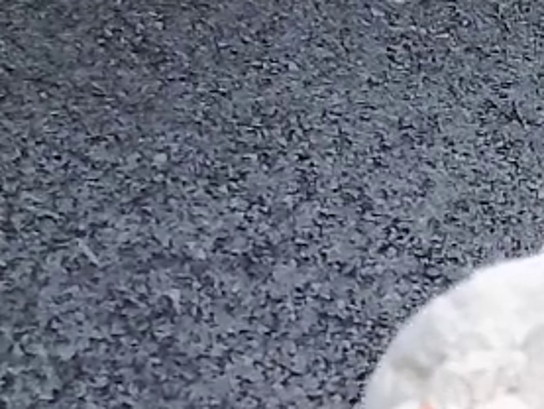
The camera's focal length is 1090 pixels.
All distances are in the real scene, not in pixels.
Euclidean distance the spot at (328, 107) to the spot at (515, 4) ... 0.058 metres
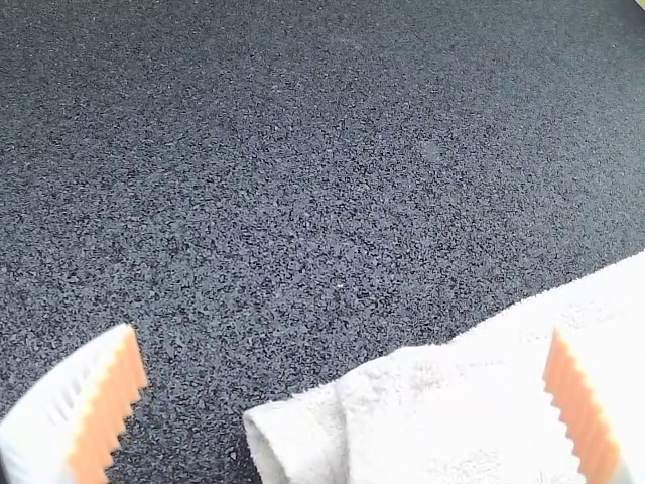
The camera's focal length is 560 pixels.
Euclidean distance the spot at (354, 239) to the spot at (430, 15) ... 0.223 metres
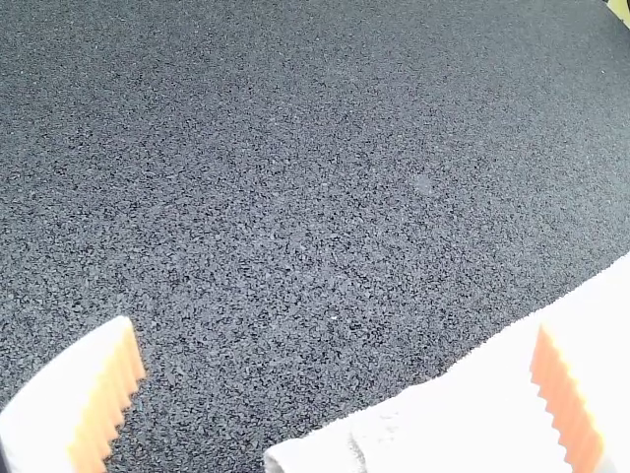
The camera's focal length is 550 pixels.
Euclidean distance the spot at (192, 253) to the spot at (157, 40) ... 0.157 metres
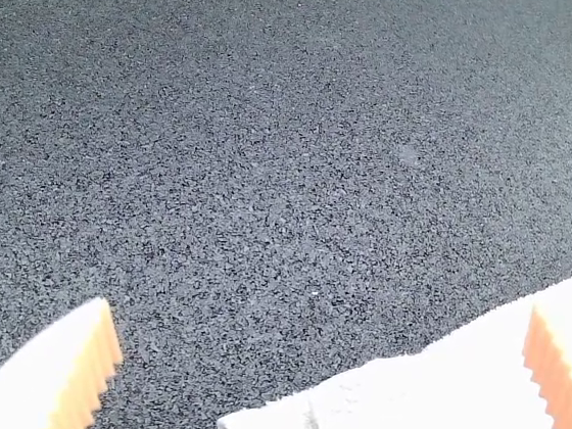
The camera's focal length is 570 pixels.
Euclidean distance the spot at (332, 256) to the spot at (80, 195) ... 0.114 metres
